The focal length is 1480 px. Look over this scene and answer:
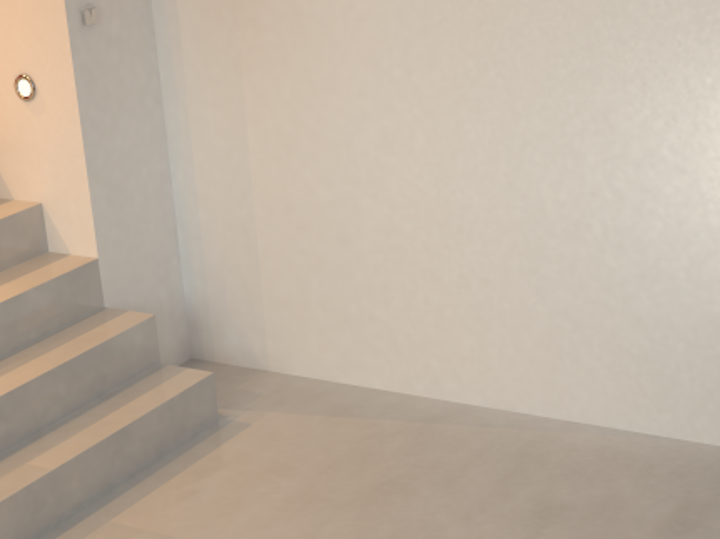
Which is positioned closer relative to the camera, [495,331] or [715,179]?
[715,179]

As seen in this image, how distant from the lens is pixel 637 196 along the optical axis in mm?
5018

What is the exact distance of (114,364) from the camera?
17.8 feet

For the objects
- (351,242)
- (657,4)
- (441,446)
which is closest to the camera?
(657,4)

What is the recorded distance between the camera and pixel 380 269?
18.5ft

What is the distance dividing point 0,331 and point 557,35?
2.19 meters

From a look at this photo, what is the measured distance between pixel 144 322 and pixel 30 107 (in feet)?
3.04

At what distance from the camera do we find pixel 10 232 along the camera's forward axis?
561 cm

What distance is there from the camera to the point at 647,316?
513cm

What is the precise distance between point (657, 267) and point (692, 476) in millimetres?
711

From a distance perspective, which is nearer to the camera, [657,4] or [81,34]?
[657,4]

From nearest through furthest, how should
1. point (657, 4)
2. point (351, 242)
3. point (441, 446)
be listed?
point (657, 4) → point (441, 446) → point (351, 242)

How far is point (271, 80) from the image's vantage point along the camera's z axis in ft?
18.5

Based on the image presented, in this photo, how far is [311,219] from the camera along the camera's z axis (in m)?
5.73

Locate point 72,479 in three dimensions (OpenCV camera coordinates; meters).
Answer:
(-0.96, 0.70, 4.90)

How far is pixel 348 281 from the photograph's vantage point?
5730 millimetres

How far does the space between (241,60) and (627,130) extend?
1.55 meters

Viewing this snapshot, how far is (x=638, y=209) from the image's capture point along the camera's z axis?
5.03 metres

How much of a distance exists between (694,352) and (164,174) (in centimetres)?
223

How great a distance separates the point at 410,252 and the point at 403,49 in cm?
76

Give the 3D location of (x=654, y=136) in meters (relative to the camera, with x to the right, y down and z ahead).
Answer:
(0.96, -0.44, 4.93)

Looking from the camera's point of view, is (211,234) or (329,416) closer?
(329,416)

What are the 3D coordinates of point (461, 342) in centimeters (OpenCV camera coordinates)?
(38, 28, 555)
